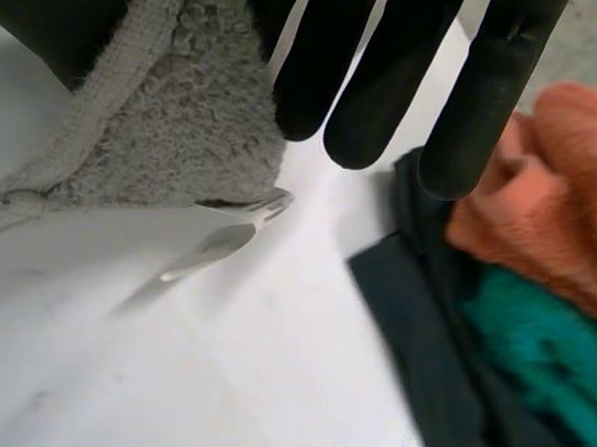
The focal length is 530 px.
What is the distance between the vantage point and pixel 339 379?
0.771ft

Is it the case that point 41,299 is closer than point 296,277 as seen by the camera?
Yes

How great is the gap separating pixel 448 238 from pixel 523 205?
0.172 feet

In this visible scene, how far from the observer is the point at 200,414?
177 millimetres

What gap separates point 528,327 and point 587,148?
0.281 ft

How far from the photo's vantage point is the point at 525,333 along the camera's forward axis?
0.762 ft

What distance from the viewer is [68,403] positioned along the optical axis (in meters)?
0.146

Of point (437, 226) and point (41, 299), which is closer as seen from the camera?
point (41, 299)

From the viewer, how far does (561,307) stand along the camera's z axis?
0.230 metres

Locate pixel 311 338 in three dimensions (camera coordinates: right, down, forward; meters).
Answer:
(0.005, 0.049, 0.229)

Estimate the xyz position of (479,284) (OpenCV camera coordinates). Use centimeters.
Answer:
(8.7, 2.9, 25.9)

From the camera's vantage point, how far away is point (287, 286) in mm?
227

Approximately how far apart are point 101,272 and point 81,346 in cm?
2.3

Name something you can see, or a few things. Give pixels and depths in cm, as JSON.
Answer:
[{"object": "teal cloth", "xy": [547, 361], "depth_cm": 23.7}, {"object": "dark cloth", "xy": [440, 373], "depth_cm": 26.0}]

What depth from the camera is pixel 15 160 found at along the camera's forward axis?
0.502 ft

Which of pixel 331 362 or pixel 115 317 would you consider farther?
pixel 331 362

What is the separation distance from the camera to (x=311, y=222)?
0.253m

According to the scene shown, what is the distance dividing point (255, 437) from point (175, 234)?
0.077m
